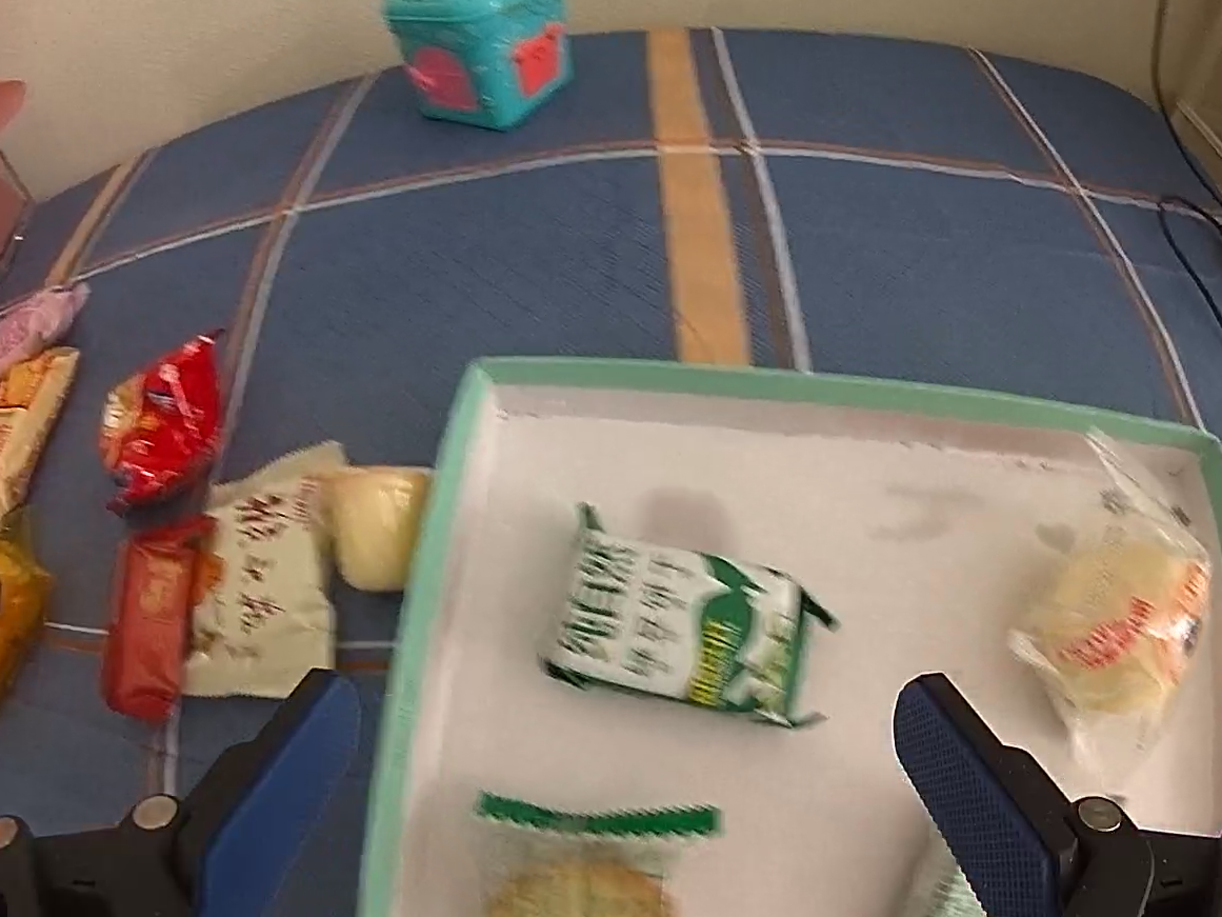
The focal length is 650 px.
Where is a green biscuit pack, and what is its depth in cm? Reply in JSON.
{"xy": [684, 629], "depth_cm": 16.4}
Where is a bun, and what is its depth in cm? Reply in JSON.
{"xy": [1116, 618], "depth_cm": 13.2}
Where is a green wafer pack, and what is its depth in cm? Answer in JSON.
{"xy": [947, 913], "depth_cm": 12.6}
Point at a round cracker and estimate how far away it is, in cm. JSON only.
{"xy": [579, 913], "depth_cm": 13.7}
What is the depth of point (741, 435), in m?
0.217
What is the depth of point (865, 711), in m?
0.175
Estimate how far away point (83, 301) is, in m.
0.281
